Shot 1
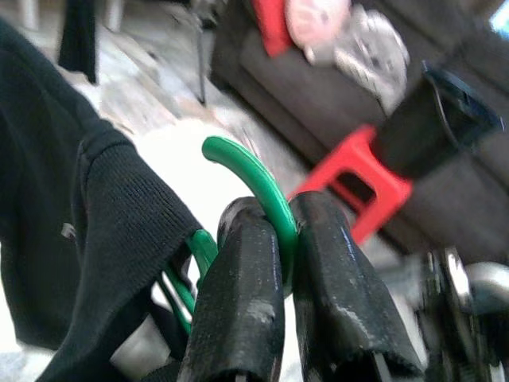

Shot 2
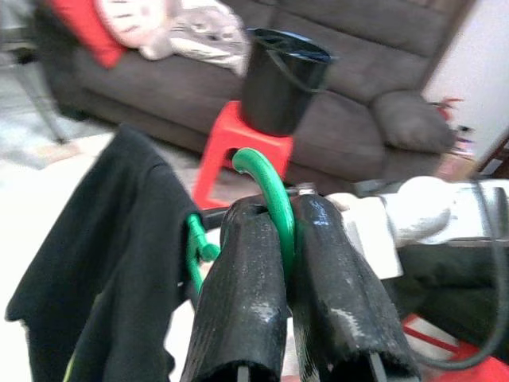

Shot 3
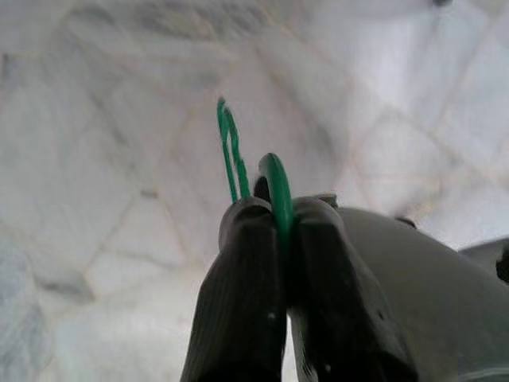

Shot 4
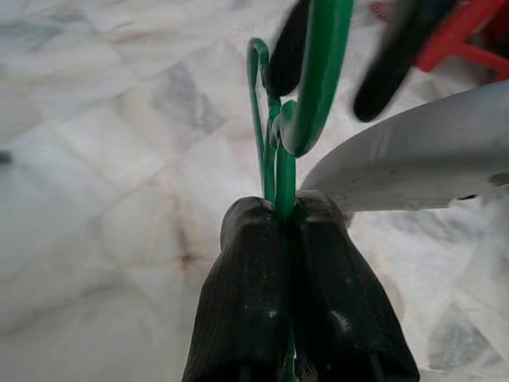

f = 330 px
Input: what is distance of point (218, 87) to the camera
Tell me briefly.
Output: Approximately 95.4 cm.
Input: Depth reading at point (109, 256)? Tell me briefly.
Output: 76.3 cm from the camera.
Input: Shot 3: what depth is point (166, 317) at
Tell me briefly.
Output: Estimated at 63.0 cm.
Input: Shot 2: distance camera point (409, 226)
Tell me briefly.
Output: Point (409, 226) sits about 29.6 cm away.
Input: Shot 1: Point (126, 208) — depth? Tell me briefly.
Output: Approximately 11.0 cm.
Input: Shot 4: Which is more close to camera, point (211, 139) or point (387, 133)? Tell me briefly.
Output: The nearer one is point (387, 133).
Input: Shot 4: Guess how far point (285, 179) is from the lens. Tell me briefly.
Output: Somewhere near 8.1 cm.
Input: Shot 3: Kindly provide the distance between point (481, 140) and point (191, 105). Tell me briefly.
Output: They're about 61.1 cm apart.
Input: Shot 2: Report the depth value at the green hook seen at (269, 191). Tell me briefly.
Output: 8.2 cm or so.
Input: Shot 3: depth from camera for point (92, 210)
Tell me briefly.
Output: Point (92, 210) sits about 63.6 cm away.
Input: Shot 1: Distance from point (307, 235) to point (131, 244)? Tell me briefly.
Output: Best guess: 6.4 cm.
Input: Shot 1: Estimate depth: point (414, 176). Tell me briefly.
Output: Its depth is about 97.3 cm.
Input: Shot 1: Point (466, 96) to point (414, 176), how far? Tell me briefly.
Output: Best guess: 25.4 cm.
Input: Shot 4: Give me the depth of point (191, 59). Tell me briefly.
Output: 96.9 cm from the camera.
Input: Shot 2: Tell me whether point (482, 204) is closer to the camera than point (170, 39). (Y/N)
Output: Y
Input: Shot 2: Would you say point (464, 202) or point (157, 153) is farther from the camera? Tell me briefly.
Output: Point (464, 202) is more distant.
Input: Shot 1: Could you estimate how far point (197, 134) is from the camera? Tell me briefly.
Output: About 136.1 cm.
